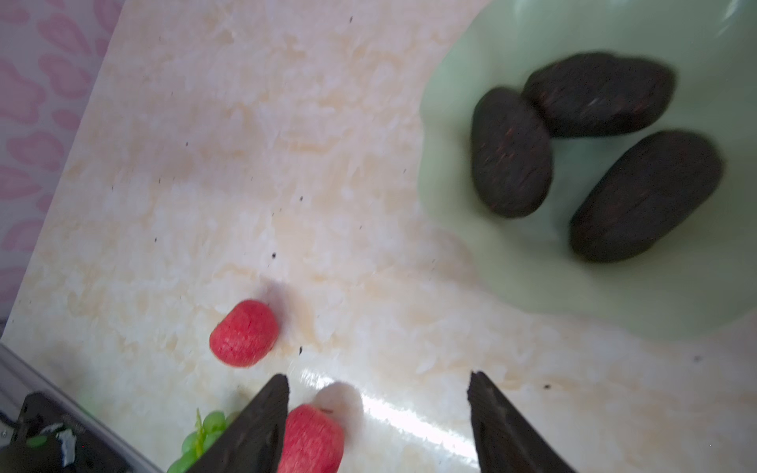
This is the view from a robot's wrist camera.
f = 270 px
the fruit bowl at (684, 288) lateral offset relative to the gripper: Right: 17.0 centimetres.
end effector to the fruit bowl axial: 5.4 centimetres.
